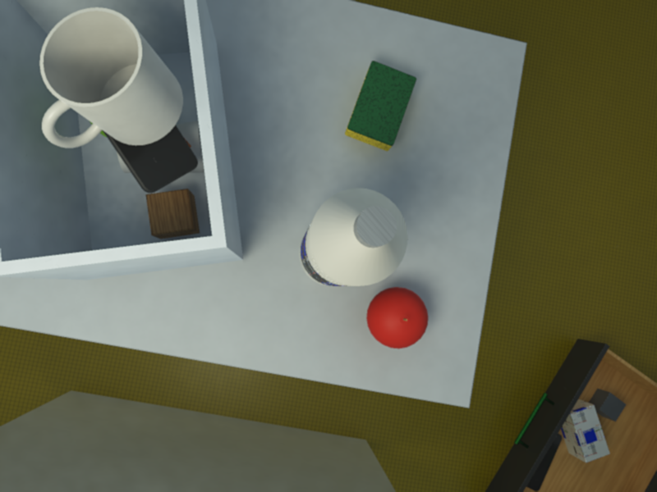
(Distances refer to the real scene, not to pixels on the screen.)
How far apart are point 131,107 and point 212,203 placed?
0.349ft

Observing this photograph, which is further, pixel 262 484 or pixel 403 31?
pixel 262 484

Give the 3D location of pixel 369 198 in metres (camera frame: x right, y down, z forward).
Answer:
(0.034, -0.040, 0.423)

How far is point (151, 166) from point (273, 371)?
0.988 feet

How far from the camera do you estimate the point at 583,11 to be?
1.440 metres

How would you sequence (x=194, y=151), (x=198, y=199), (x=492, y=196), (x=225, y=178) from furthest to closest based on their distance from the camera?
(x=492, y=196) → (x=198, y=199) → (x=194, y=151) → (x=225, y=178)

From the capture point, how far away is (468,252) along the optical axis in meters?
0.697

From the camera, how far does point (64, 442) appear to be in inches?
35.02

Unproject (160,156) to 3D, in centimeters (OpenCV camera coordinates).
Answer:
(-18.3, -9.8, 54.5)

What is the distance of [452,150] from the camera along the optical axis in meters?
0.706

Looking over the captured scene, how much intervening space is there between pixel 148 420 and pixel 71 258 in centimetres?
78.8

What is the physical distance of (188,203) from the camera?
2.002 feet

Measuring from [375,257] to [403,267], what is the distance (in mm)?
290

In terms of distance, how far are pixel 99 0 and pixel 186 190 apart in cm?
22.2

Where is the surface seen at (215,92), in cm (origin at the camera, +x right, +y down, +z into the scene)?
(-12.5, -17.0, 55.2)

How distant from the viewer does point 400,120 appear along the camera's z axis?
668mm

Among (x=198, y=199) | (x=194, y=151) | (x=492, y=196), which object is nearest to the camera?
(x=194, y=151)

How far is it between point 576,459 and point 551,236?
1.942 ft

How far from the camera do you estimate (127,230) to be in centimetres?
65.0

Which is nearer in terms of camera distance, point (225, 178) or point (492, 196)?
point (225, 178)

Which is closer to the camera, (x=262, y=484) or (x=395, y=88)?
(x=395, y=88)

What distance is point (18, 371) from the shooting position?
1210 mm

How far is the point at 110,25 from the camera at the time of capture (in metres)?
0.444
